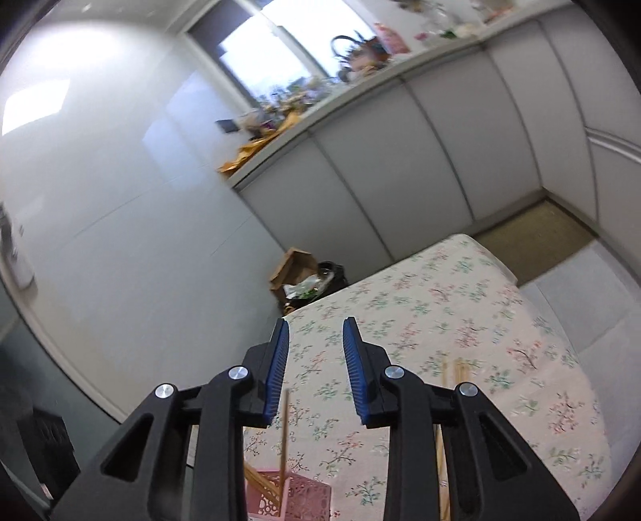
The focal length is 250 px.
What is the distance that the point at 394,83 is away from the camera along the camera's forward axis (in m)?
0.651

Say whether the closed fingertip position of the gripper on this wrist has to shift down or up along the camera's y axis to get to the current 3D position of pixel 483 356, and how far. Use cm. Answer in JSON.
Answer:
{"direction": "down", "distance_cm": 9.7}

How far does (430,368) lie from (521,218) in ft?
2.977

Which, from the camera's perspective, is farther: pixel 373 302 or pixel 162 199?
pixel 162 199

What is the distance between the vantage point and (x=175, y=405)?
60mm

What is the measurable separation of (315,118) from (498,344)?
0.844 meters

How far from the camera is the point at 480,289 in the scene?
1.213 feet

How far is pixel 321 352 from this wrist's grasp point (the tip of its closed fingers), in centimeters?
41.7

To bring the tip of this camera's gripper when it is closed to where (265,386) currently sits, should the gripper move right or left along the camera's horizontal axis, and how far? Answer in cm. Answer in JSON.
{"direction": "left", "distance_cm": 1.8}

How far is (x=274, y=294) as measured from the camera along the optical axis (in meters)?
0.923

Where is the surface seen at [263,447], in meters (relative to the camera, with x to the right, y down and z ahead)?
(-0.099, 0.347, 0.372)

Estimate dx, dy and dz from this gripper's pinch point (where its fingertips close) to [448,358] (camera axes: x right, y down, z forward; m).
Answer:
(0.205, 0.108, 0.193)

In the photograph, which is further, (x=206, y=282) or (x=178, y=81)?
(x=178, y=81)

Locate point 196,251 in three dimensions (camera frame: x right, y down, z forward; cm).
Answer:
(-37.1, -4.4, 70.6)

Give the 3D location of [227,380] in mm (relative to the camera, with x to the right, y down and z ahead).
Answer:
(-30, 38, 73)

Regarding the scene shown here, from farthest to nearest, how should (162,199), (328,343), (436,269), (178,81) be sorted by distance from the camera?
(178,81) → (162,199) → (328,343) → (436,269)

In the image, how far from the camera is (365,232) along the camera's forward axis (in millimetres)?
991

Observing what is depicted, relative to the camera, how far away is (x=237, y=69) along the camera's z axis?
1.238 meters

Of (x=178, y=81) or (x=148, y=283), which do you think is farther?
(x=178, y=81)

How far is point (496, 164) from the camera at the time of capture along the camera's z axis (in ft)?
2.327

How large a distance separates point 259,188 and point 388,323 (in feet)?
2.489

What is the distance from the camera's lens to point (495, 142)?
2.183ft

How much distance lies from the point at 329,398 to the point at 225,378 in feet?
1.284

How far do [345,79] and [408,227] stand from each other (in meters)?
0.924

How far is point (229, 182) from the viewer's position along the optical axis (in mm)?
954

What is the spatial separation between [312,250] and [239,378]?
1016 mm

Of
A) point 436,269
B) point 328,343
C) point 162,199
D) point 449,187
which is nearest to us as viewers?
point 436,269
